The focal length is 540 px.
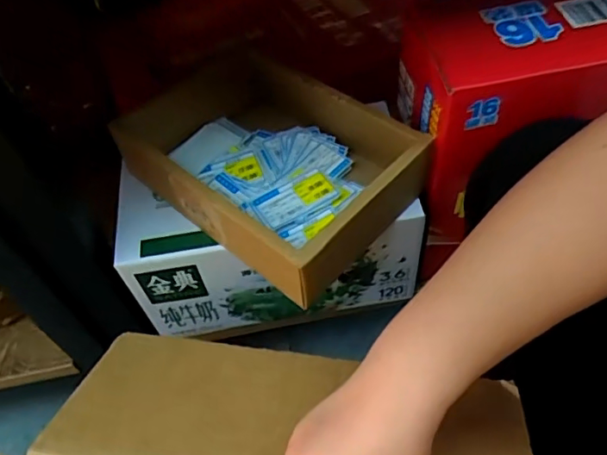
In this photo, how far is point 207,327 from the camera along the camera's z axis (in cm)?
57.9

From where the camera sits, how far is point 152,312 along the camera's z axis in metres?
0.54

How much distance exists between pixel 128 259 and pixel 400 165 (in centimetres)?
24.8

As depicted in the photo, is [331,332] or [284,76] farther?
[331,332]

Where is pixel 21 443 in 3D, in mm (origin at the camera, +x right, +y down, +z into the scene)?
(-349, 268, 665)

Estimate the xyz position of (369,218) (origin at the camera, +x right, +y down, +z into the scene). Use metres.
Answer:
(0.053, -0.007, 0.429)

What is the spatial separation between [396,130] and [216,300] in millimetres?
243

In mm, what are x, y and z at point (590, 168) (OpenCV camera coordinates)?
(151, -31, 282)

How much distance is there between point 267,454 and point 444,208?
0.27 m

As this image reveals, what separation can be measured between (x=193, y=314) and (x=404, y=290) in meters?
0.23

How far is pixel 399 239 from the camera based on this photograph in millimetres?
502

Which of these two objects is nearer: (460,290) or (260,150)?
(460,290)

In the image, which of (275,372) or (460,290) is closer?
(460,290)

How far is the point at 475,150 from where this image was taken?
0.45 meters

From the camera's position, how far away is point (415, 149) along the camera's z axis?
430 millimetres

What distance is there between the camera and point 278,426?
0.39 meters

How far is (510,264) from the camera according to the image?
0.916 feet

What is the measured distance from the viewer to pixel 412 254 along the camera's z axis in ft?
1.74

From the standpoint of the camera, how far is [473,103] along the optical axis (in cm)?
40.4

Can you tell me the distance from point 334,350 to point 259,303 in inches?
8.41

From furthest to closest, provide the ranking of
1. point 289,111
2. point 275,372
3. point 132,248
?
point 289,111
point 132,248
point 275,372

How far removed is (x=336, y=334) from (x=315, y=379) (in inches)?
11.41

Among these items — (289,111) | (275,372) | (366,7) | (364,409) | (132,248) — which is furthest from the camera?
(366,7)
